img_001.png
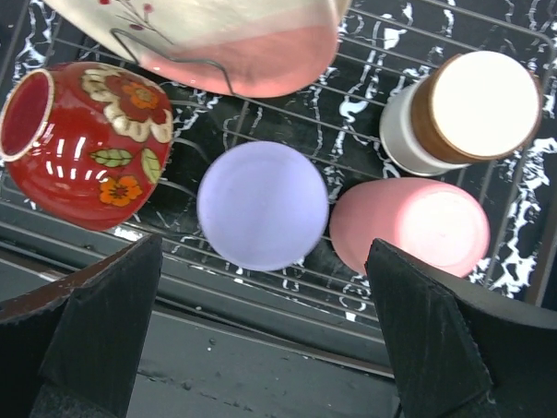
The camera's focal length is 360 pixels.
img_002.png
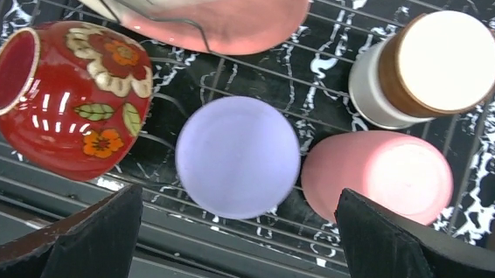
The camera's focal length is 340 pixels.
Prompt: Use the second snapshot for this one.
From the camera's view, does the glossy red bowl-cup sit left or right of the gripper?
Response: left

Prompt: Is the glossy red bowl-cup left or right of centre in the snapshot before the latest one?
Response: left

